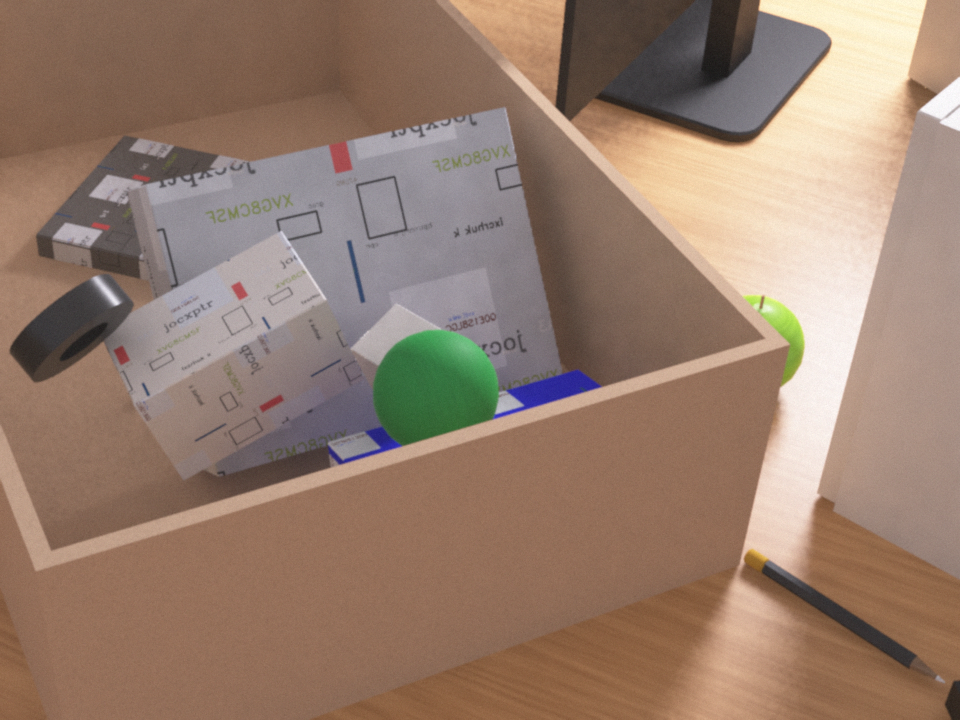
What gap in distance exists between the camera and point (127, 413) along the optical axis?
3.356ft

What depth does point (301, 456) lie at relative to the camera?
3.284ft

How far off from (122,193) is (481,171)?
0.323m

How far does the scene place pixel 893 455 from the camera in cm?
94.1

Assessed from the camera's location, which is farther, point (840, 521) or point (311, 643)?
point (840, 521)

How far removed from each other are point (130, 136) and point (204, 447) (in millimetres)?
464

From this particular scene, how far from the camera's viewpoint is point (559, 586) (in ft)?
2.894

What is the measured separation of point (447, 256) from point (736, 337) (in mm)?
203

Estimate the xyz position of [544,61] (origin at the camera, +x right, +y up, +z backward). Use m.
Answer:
(0.057, 0.263, -1.408)

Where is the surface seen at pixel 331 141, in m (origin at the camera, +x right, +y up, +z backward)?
(-0.119, 0.175, -1.284)

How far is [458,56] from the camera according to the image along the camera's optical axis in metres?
1.111

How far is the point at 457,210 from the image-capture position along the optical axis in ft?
3.245

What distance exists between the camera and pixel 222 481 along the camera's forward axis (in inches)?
38.59

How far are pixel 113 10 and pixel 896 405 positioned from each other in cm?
65.7

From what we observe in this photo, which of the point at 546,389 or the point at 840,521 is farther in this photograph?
the point at 840,521

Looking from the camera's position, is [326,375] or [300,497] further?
[326,375]

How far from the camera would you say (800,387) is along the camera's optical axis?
1.084 m
